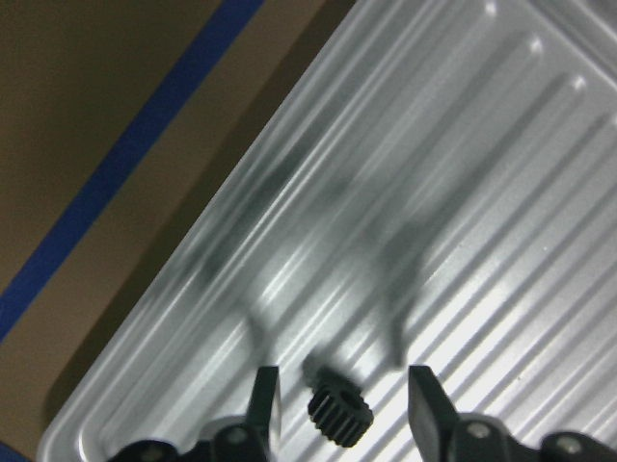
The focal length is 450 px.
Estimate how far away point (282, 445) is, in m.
0.170
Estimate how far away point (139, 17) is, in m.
0.140
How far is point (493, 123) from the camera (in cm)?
14.5
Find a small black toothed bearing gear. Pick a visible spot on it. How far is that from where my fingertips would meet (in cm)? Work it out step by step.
Where the fingertips would meet: pixel (343, 392), depth: about 16.0 cm
Small black toothed bearing gear: pixel (339, 411), depth: about 14.9 cm
Forward = object depth - fingertip depth = 14.9 - 16.0 = -1.1 cm
Right of the fingertips: about -0.2 cm
Down from the fingertips: about 0.2 cm
Distance = sqrt(forward^2 + right^2 + down^2) = sqrt((-1.1)^2 + (-0.2)^2 + 0.2^2) = 1.1 cm
